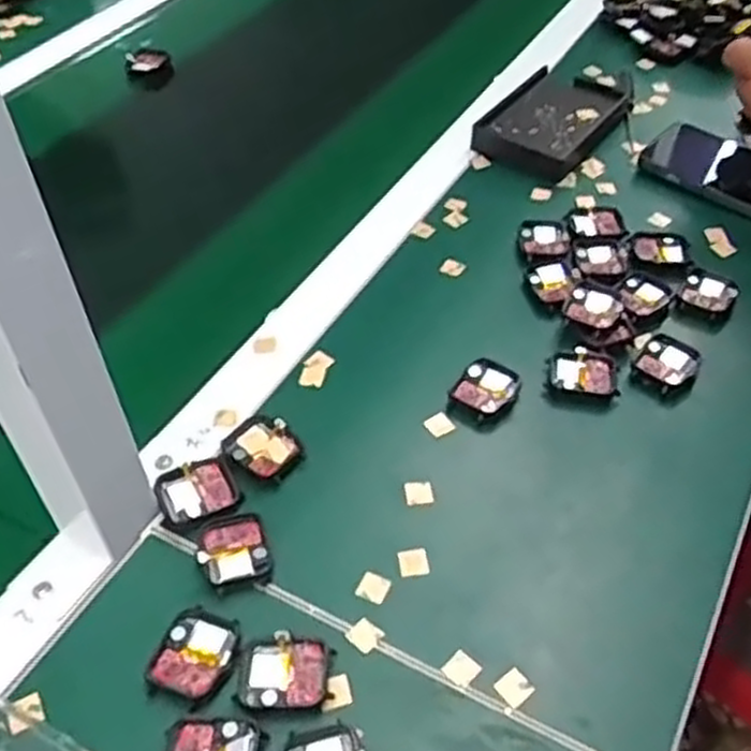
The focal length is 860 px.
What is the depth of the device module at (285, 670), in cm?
42.6
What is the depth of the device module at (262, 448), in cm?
52.3
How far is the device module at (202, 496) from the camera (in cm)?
49.6
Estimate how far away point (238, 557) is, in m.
0.472
